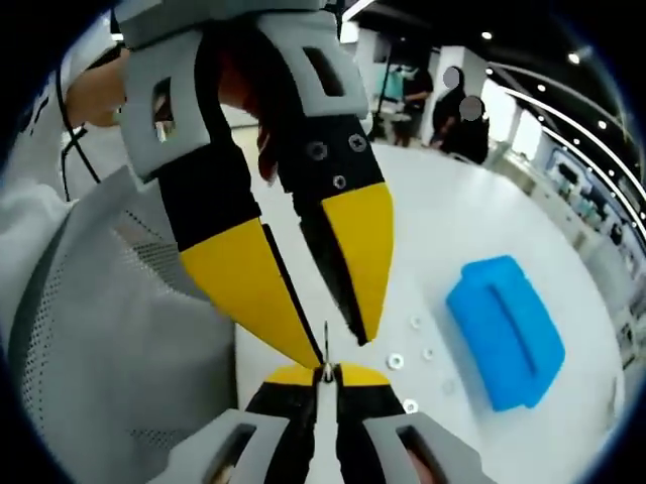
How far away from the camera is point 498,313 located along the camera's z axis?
20.9 cm

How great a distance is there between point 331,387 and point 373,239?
0.480 feet

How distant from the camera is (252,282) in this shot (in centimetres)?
5.0

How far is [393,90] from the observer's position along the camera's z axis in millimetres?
1200

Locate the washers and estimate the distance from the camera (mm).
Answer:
(396, 361), 172 mm

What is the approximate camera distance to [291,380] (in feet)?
0.257

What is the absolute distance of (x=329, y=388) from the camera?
0.152 meters

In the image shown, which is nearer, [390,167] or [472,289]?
[472,289]

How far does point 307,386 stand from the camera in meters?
0.074

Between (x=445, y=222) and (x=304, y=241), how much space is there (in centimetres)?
25.9

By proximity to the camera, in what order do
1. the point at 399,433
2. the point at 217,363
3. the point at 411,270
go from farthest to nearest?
1. the point at 411,270
2. the point at 217,363
3. the point at 399,433

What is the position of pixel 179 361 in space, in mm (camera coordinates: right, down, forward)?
(-136, 97, 145)

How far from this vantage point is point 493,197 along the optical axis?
0.501 m

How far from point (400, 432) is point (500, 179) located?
3.624 feet

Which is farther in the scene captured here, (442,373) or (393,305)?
(393,305)

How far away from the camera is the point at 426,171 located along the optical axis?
51.5cm

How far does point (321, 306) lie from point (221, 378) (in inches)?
4.70

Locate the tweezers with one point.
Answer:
(325, 339)

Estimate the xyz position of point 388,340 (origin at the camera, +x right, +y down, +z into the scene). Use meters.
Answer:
(0.059, 0.080, 0.186)
